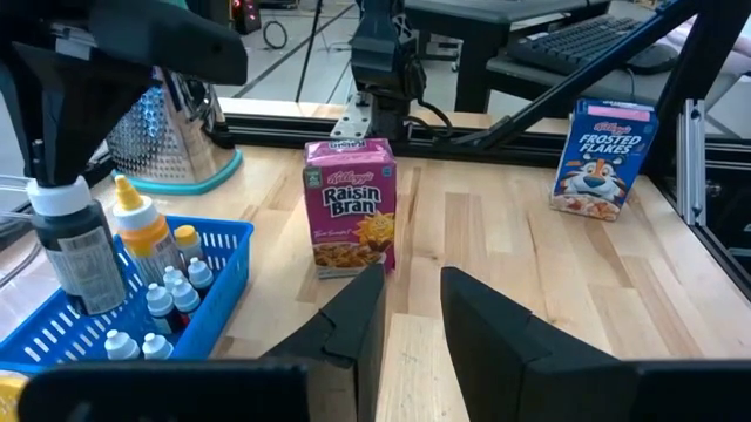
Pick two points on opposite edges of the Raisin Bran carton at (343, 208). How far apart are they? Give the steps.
Actual size ≈ 7.4 cm
Edge pixels: (306, 211), (396, 205)
Apparent size = sqrt((396 - 306)^2 + (211 - 205)^2) = 90 px
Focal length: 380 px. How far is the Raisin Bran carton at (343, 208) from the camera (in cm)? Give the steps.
Depth = focal length * actual size / apparent size = 380 * 7.4 / 90 = 31.2 cm
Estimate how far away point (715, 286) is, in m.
0.35
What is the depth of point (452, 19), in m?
0.74
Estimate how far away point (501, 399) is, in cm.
6.7
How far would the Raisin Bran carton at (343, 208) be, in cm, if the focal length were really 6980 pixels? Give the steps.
Depth = focal length * actual size / apparent size = 6980 * 7.4 / 90 = 573.9 cm
